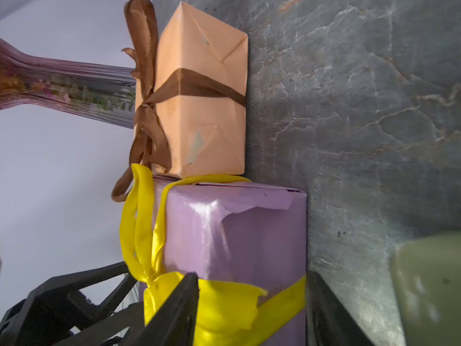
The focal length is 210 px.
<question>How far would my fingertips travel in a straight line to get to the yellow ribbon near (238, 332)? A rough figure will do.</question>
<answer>Around 0.02 m.</answer>
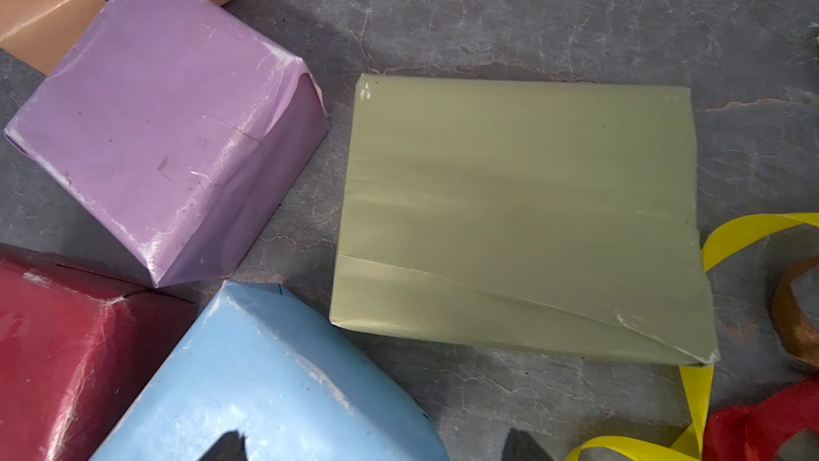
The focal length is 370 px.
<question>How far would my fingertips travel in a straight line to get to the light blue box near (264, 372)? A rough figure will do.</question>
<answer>Around 0.09 m.</answer>
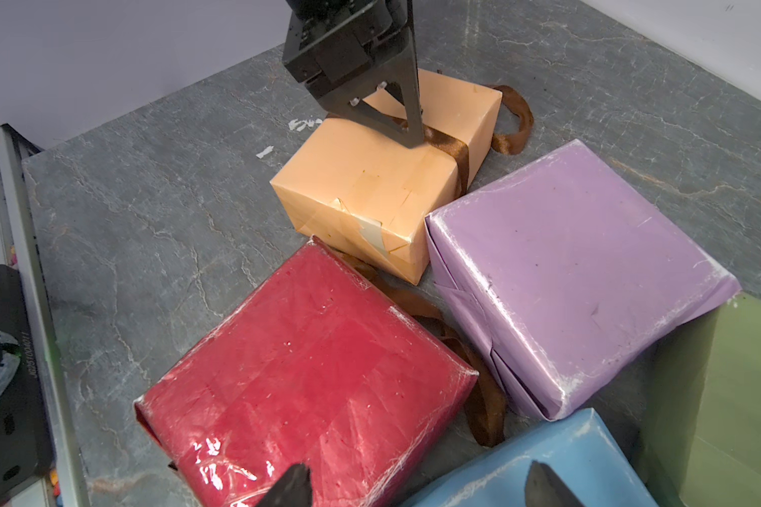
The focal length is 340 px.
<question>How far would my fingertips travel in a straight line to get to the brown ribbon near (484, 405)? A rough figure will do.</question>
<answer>Around 0.15 m.</answer>
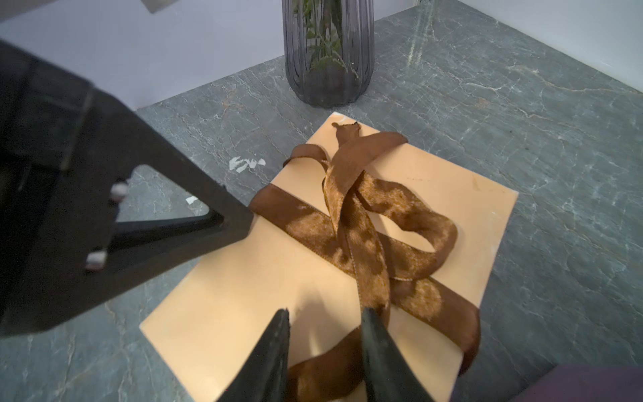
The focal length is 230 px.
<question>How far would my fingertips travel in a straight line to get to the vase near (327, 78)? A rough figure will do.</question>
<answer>Around 0.22 m.</answer>
